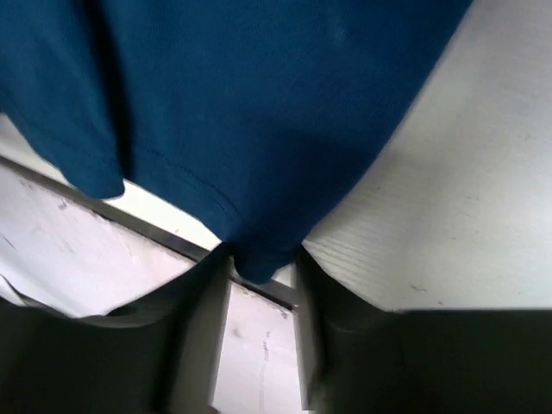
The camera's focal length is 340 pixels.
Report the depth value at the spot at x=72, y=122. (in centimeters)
Roughly 12.8 centimeters.
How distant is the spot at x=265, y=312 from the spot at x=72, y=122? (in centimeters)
Roughly 14.4 centimeters.
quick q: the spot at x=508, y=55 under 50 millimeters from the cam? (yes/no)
No.
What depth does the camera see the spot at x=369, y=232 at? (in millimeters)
Roughly 128 millimeters.
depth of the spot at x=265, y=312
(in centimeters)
Roughly 20.8 centimeters.
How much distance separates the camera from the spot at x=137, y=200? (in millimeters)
Roughly 188 millimeters.
